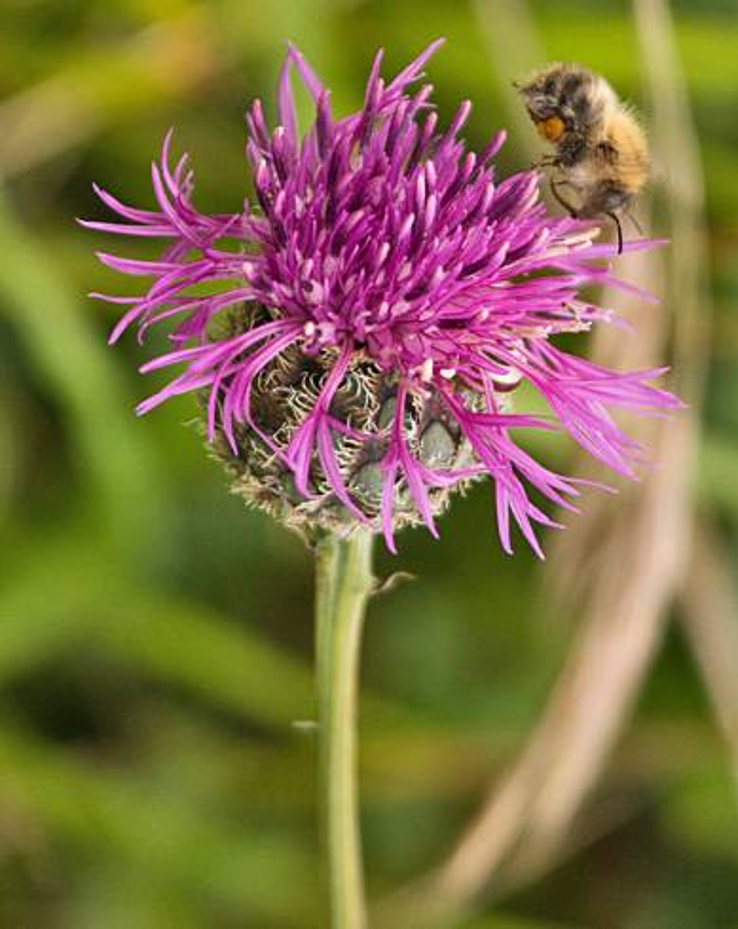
The distance between the camera and the purple floret comes out to 5.4 inches.
The range from the camera to the bee at (589, 141) is 6.0 inches.
Relative to the camera, the surface at (429, 207) sits at a depth of 5.5 inches.
Measured from the camera, the surface at (376, 408) is 5.4 inches away.
